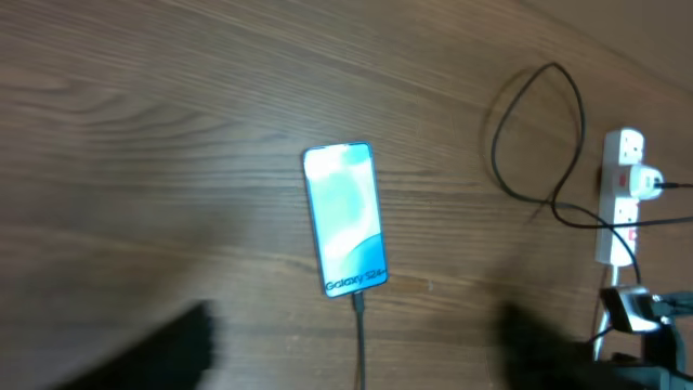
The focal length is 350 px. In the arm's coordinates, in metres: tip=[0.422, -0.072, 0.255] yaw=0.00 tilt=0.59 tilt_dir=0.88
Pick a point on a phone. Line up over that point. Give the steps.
Phone: at (338, 164)
Where the gripper would land: (236, 226)
Offset right in the image ≈ 0.100 m
Offset up in the image ≈ 0.063 m
Image right, in the arm's axes = (cos(yaw), sin(yaw)) = (cos(0.00), sin(0.00)) = (1.000, 0.000)
Image up, in the arm's axes = (-sin(yaw), cos(yaw)) = (0.000, 1.000)
Move = offset right × image right + offset up × image up = 0.100 × (1.000, 0.000) + 0.063 × (0.000, 1.000) = (0.100, 0.063) m
New position = tip + move = (0.422, -0.072) + (0.100, 0.063) = (0.522, -0.009) m
Distance to move = √(0.100² + 0.063²) = 0.118 m
Already lined up (within 0.02 m)? 0.118 ≥ 0.02, so no
